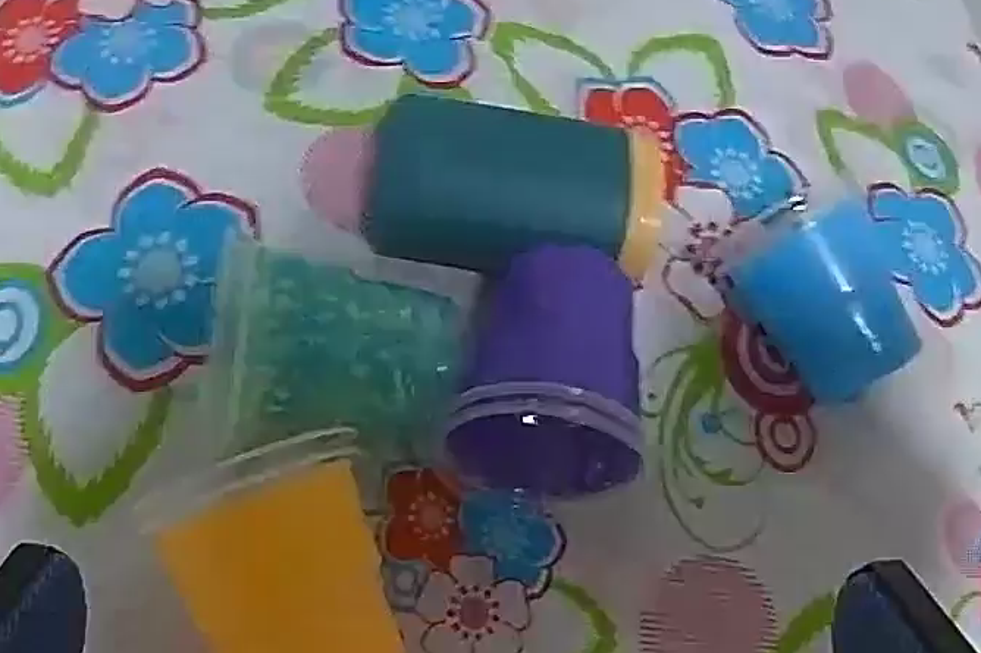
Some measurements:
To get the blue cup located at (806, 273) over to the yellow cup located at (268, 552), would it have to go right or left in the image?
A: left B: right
A

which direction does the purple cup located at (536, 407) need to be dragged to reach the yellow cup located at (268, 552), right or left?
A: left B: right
A

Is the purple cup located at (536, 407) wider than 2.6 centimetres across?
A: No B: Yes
B

